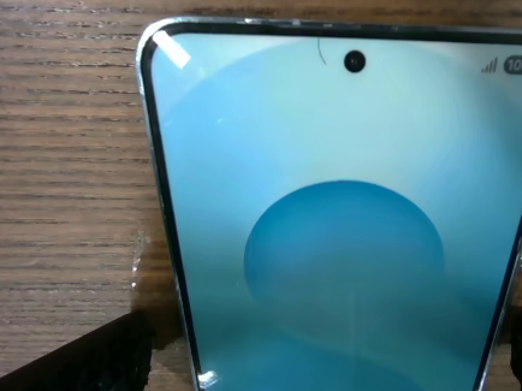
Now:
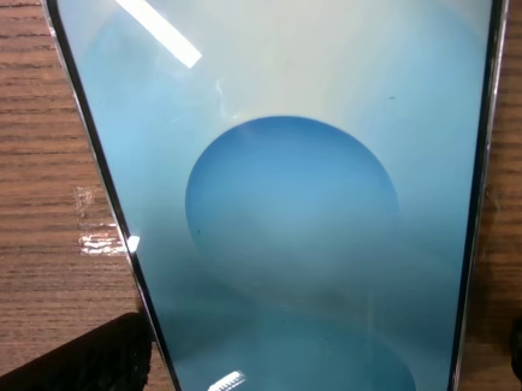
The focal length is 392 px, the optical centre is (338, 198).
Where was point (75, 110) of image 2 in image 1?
[147, 161]
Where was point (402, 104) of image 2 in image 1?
[463, 174]
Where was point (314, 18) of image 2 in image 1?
[394, 99]
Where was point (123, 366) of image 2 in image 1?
on the gripper
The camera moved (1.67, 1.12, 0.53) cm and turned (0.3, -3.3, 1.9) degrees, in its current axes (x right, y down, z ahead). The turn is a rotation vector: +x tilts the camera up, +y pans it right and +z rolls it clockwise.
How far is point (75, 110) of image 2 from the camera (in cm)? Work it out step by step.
In image 1: (147, 161)
Lens distortion: small
Corrected for the turn = (147, 161) rotated by (-0.3, 3.3, -1.9) degrees = (173, 170)
Parallax in x = 173 − 75 = 98 px
Pixels from centre = 173 − 338 = -165 px
Depth = (focal length × move right − pixels from centre × move ahead) / parallax = (392 × 1.67 − (-165) × 0.53) / 98 = (654.64 − (-87.45)) / 98 = 742.09 / 98 = 7.6 cm
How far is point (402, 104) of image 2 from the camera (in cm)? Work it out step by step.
In image 1: (463, 174)
Lens distortion: small
Corrected for the turn = (463, 174) rotated by (-0.3, 3.3, -1.9) degrees = (487, 171)
Parallax in x = 487 − 402 = 85 px
Pixels from centre = 487 − 338 = 149 px
Depth = (focal length × move right − pixels from centre × move ahead) / parallax = (392 × 1.67 − 149 × 0.53) / 85 = (654.64 − 78.97) / 85 = 575.67 / 85 = 6.8 cm
